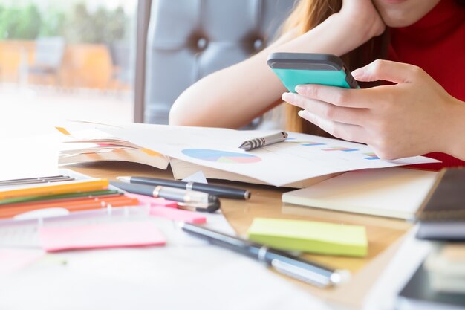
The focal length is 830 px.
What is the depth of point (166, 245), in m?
0.58
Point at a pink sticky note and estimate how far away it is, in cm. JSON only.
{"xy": [99, 236], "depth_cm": 58.9}
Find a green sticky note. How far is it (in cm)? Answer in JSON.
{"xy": [310, 236], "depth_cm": 57.5}
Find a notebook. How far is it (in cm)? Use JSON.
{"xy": [368, 192], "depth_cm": 72.6}
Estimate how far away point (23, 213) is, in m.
0.61
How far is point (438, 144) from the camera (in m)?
0.83
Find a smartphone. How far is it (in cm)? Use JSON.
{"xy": [310, 70], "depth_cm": 72.9}
